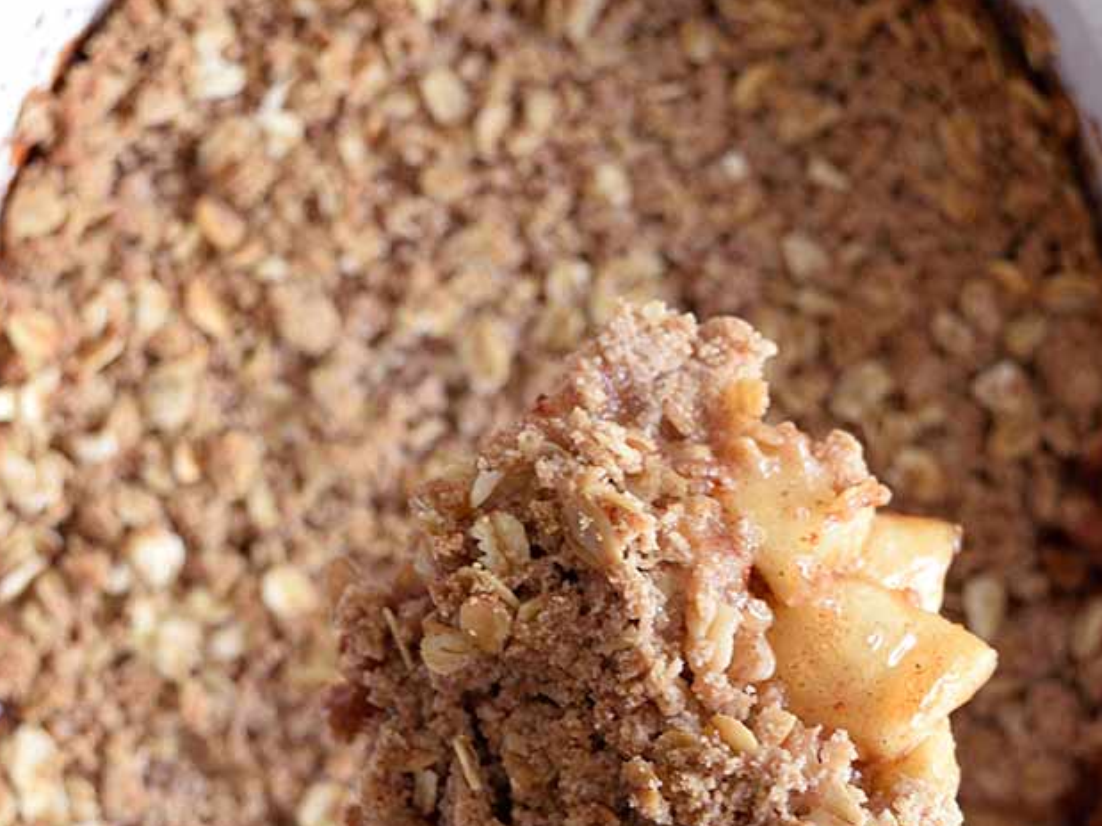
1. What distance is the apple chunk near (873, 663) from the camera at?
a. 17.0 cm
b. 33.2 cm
b. 33.2 cm
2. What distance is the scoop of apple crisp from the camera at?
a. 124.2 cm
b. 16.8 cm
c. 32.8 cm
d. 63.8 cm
c. 32.8 cm
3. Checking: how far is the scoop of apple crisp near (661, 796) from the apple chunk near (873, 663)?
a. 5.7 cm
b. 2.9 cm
b. 2.9 cm
